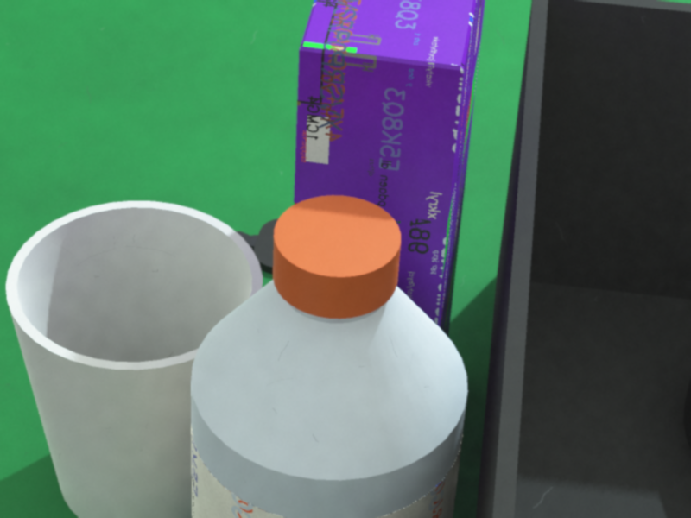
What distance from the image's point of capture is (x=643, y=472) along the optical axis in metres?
0.607

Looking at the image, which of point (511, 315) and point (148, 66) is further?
point (148, 66)

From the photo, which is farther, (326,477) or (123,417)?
(123,417)

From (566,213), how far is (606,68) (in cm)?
6.1

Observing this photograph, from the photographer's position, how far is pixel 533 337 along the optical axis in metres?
0.653

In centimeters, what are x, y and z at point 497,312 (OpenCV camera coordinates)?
(4.8, 1.7, 60.1)

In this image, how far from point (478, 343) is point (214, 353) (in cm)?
19.3

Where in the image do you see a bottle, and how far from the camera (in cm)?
[327, 383], 45.5 cm

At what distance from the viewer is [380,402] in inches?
18.06

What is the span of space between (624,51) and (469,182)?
0.125 metres

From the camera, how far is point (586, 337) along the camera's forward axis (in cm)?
65.4

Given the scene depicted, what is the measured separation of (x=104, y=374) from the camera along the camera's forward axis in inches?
20.59

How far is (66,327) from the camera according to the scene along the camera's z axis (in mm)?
583

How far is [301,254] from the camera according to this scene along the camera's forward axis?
0.447 m

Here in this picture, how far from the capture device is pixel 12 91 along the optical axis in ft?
2.464

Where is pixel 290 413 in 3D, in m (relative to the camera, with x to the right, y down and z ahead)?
(-0.013, 0.037, 0.457)

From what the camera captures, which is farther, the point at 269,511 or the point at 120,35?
the point at 120,35

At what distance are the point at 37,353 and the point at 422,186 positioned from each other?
0.399 feet
